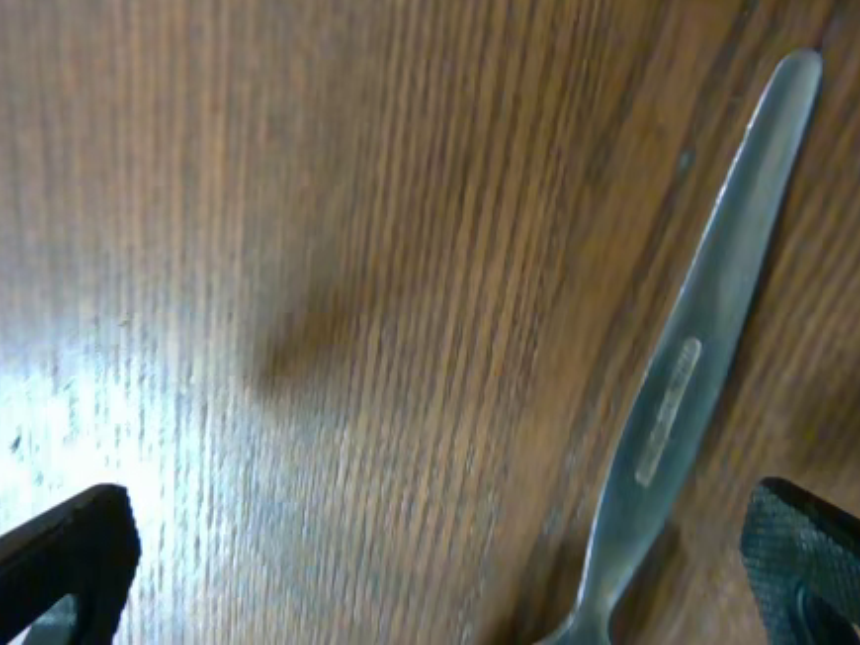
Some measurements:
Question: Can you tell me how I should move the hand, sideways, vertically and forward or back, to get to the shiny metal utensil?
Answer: Right: 1.4 in / up: 0.8 in / forward: 0.3 in

